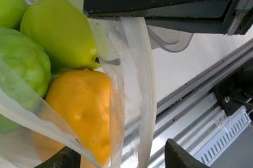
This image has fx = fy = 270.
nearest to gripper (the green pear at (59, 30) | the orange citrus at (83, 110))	The orange citrus
